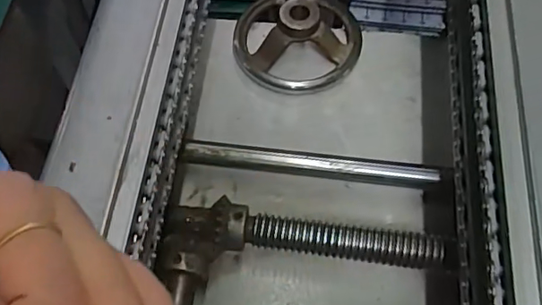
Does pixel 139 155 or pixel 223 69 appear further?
pixel 223 69

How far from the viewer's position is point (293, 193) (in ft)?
1.164

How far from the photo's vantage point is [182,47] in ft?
0.928

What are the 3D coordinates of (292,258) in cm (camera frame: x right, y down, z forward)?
(1.3, 6.7, 33.6)

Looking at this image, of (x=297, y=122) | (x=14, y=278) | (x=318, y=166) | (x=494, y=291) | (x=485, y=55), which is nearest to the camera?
(x=14, y=278)

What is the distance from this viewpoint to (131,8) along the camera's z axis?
0.915ft

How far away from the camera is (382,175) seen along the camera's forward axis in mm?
326

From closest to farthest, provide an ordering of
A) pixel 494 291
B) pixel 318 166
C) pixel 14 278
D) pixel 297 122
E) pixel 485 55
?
pixel 14 278, pixel 494 291, pixel 485 55, pixel 318 166, pixel 297 122

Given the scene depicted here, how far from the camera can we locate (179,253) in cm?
29.2

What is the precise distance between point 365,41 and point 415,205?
0.130 m

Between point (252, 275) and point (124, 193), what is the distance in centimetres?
12.5

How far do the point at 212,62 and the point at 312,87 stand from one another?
0.077 metres

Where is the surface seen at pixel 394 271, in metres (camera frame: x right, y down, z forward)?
(0.075, 0.073, 0.330)

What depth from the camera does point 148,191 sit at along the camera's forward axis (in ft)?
0.811

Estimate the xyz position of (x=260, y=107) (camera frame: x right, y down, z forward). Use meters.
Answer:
(-0.008, -0.033, 0.385)

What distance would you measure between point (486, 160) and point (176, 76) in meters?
0.158

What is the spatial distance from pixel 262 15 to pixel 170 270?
21.9cm

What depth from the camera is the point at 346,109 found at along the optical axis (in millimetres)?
386

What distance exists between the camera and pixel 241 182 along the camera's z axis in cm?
35.8

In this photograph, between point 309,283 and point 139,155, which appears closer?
point 139,155

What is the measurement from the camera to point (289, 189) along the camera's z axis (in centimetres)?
35.6

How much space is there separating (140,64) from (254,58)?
148 mm
